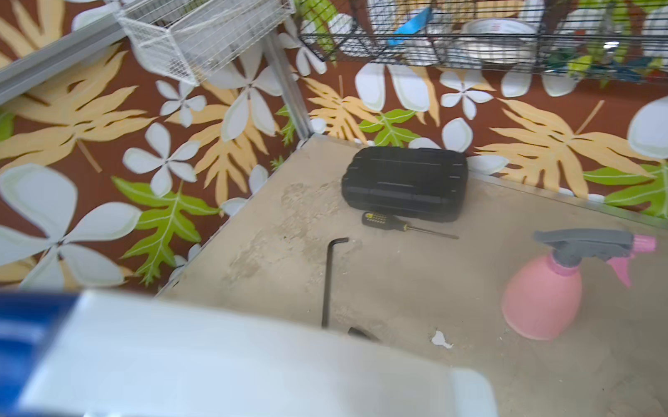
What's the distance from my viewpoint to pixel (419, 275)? 19.3 inches
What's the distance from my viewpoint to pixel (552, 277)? 12.0 inches
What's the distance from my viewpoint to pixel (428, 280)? 18.8 inches
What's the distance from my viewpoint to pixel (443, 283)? 18.4 inches
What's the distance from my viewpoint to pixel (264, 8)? 21.3 inches
